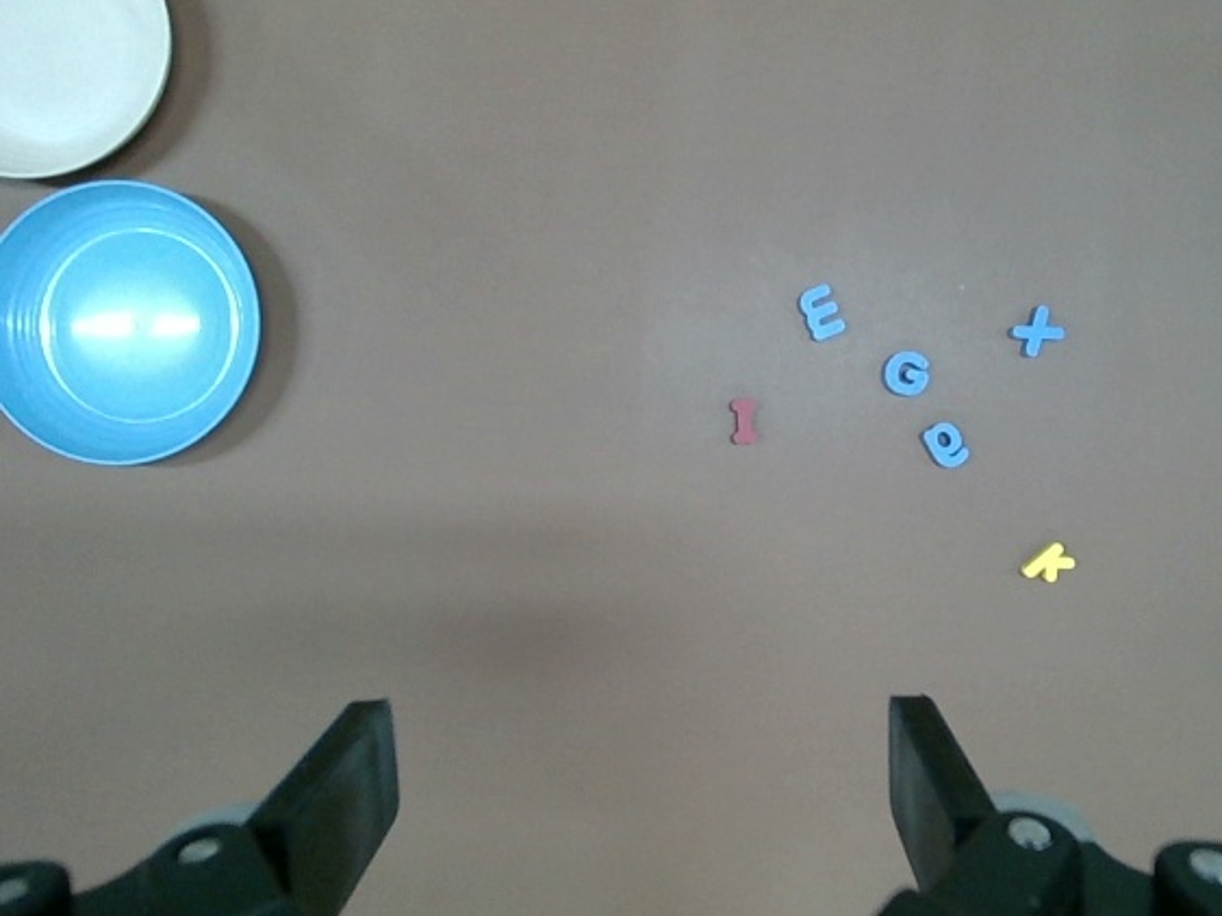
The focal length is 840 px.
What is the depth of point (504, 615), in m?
0.61
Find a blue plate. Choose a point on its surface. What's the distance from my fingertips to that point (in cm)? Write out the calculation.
Where the fingertips would meet: pixel (644, 710), depth ~ 16.4 cm
Blue plate: pixel (126, 291), depth ~ 60.0 cm
Ahead = object depth - fingertip depth = 60.0 - 16.4 = 43.6 cm
Right of the fingertips ~ -40.2 cm
Down from the fingertips ~ -14.1 cm
Straight-line distance = sqrt(ahead**2 + right**2 + down**2) = sqrt(43.6**2 + (-40.2)**2 + (-14.1)**2) = 61.0 cm
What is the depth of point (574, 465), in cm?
60.8
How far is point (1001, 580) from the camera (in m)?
0.61
